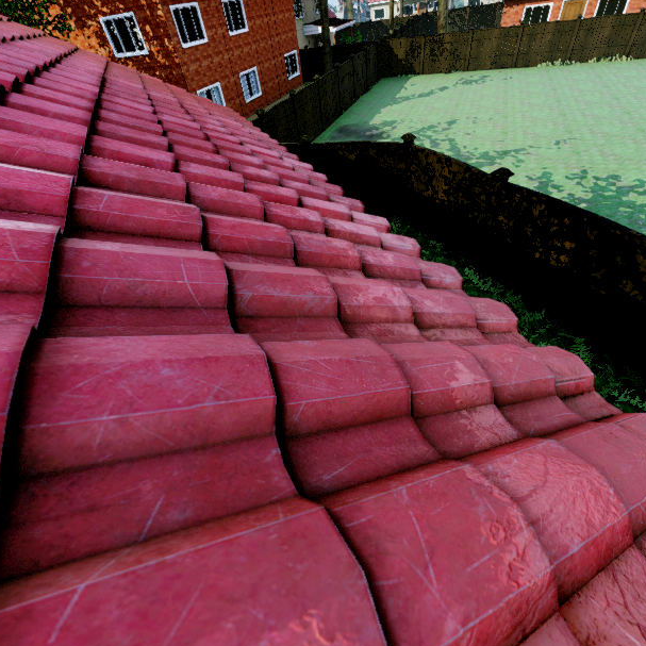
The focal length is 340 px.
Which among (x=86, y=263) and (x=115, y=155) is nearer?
(x=86, y=263)

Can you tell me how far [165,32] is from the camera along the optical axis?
14778 millimetres

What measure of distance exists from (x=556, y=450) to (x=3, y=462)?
145 centimetres

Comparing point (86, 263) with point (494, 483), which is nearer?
point (494, 483)

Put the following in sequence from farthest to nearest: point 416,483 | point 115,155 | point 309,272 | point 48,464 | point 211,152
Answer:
point 211,152 → point 115,155 → point 309,272 → point 416,483 → point 48,464

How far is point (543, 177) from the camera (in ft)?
39.8

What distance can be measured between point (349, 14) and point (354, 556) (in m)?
77.6

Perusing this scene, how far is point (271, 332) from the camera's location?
128cm

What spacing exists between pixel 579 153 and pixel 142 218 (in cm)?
1691

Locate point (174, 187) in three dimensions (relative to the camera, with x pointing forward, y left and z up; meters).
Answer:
(1.98, 0.85, 0.77)

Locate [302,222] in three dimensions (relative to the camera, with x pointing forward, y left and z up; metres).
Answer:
(2.44, 0.14, 0.71)

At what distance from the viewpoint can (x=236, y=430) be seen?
2.64 ft

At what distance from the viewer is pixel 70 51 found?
575 cm

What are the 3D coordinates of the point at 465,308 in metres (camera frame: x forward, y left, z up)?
(2.06, -0.87, 0.09)

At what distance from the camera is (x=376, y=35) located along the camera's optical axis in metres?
42.3

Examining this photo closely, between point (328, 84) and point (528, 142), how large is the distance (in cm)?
1096

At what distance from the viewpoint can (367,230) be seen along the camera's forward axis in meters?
2.82

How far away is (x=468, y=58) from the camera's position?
2545 cm

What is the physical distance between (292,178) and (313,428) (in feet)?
11.3

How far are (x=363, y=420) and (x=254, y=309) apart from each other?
594 millimetres

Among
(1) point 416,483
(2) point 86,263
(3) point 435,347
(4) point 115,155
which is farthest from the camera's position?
(4) point 115,155

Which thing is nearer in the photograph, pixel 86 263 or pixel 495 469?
pixel 495 469

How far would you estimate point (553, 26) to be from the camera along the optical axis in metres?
22.9
